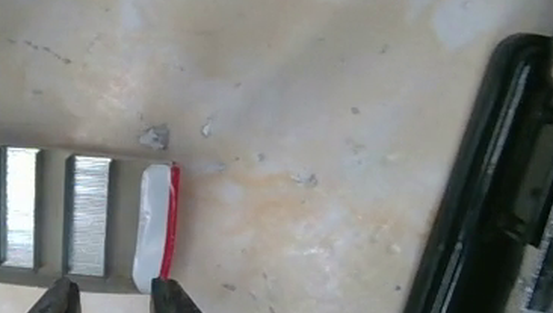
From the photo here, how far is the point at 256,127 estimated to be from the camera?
0.185 m

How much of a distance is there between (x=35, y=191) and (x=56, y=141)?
0.051 feet

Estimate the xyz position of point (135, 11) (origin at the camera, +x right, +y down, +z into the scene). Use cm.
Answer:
(-3.9, -3.9, 17.6)

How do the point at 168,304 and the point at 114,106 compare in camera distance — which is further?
the point at 114,106

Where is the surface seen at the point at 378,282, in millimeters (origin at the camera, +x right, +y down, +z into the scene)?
(28, 36, 196)

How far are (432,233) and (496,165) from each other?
25mm

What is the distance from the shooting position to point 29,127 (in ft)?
0.581

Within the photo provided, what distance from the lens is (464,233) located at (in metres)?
0.187

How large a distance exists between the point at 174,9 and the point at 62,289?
85 millimetres

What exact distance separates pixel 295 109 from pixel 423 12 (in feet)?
0.134

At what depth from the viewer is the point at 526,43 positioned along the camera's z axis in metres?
0.183

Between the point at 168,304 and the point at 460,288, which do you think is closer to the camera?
the point at 168,304

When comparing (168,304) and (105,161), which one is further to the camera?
(105,161)

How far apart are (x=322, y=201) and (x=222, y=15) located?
2.30 inches

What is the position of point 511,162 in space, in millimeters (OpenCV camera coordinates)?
(58, 2, 183)

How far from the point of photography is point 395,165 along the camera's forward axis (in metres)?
0.191

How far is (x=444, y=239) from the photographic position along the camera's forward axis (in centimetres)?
18.9

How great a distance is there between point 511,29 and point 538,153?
3.6cm

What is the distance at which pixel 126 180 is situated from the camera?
178 mm

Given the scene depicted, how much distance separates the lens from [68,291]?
128mm

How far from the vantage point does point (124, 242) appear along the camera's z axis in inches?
7.14
